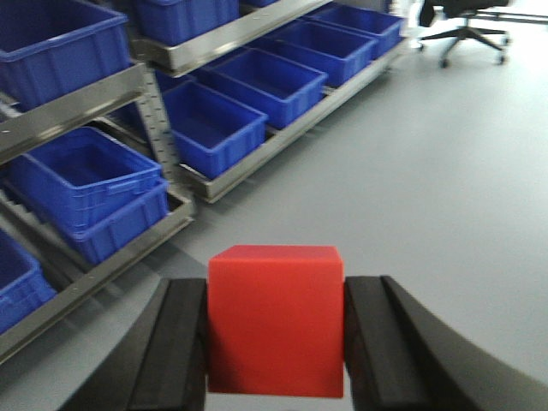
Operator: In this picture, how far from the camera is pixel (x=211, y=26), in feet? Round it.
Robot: Approximately 5 feet
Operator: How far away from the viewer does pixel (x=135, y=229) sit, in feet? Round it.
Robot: Approximately 5 feet
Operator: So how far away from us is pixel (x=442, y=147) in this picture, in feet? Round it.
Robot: Approximately 7 feet
